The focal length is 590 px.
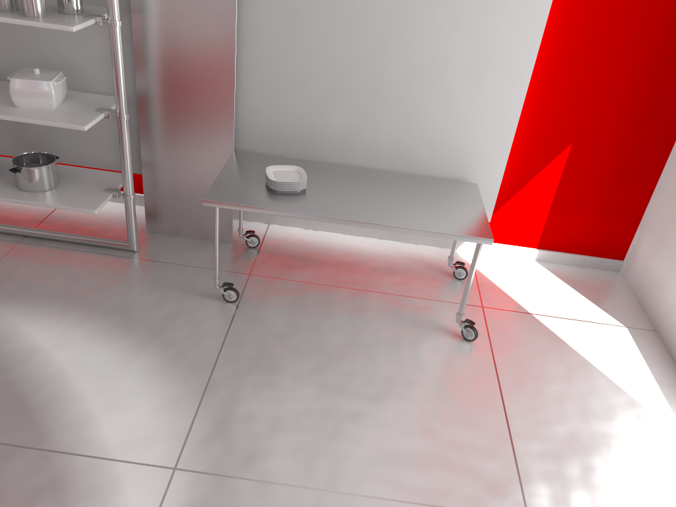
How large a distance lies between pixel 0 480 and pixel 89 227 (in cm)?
203

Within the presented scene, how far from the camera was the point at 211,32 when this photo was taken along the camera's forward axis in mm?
3314

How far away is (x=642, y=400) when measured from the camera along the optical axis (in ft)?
10.3

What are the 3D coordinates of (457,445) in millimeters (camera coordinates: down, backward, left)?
(902, -2744, -562)

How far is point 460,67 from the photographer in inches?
133

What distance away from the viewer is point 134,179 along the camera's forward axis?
4.26 metres

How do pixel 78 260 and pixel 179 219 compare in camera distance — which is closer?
pixel 78 260

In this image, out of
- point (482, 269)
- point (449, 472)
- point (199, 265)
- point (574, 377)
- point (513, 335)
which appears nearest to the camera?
point (449, 472)

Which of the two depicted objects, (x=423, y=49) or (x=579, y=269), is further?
(x=579, y=269)

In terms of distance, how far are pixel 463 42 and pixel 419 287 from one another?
1521 mm

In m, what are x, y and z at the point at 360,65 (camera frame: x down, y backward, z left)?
(-1.09, -3.41, -0.13)

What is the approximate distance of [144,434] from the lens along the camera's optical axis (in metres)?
2.60

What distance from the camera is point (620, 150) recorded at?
3.85 m

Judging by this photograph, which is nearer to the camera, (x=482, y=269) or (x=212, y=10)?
(x=212, y=10)

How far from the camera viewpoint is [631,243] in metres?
4.19

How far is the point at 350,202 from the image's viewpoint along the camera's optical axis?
3.25 metres

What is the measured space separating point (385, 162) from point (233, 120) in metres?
0.98

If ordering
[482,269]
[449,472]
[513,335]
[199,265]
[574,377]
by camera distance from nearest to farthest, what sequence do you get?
[449,472] < [574,377] < [513,335] < [199,265] < [482,269]

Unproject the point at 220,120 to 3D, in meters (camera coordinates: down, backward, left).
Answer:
(-0.81, -3.58, 0.72)

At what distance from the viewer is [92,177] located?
12.3 ft

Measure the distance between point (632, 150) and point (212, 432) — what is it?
3.14m

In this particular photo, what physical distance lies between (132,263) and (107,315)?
534 mm

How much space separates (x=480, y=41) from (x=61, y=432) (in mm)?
2907
